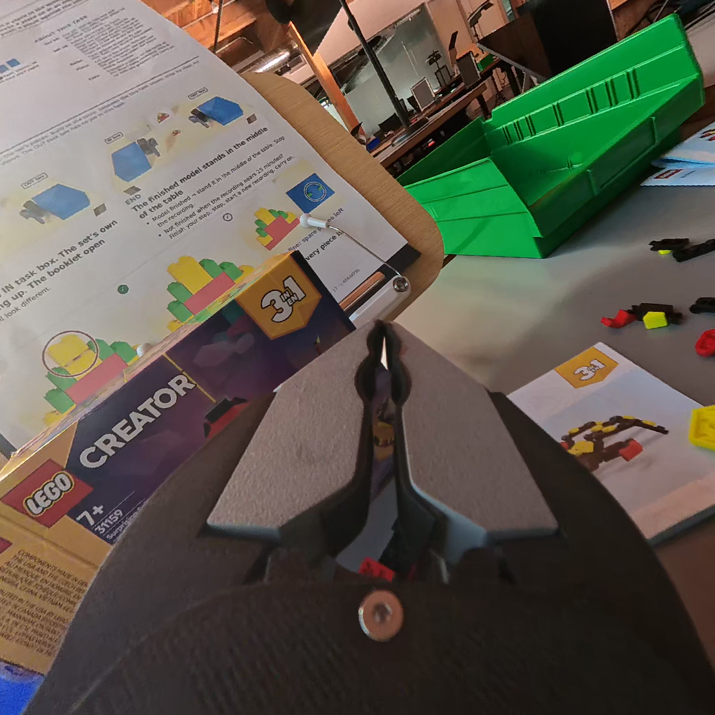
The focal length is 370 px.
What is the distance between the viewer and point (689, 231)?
231 mm

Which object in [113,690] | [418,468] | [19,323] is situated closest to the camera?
[113,690]

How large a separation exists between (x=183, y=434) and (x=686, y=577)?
0.196 meters

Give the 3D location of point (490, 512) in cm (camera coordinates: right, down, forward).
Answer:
(2.5, 2.8, 6.5)

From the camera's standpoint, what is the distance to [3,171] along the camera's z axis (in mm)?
274

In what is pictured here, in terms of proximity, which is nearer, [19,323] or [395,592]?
[395,592]

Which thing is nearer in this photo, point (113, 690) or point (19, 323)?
point (113, 690)

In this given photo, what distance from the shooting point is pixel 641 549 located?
0.057 meters

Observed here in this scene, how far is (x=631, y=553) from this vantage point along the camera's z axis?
2.25 inches

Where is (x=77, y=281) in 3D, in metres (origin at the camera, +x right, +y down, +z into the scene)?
(-0.181, -0.050, 0.258)

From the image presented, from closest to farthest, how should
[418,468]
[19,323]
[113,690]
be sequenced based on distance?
1. [113,690]
2. [418,468]
3. [19,323]

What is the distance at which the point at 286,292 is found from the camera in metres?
0.181

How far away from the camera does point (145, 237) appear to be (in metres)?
0.270

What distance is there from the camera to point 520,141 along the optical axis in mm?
490

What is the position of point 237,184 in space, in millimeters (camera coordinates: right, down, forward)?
(-88, -132, 289)

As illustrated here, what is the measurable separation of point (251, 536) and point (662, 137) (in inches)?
16.82

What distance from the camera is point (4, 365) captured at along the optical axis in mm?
241

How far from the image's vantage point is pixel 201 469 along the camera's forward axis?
0.078 meters

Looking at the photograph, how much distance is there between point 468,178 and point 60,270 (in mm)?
312

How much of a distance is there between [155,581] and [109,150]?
326 millimetres

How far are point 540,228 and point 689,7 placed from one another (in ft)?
2.351

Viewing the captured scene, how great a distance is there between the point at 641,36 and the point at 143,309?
1.557ft
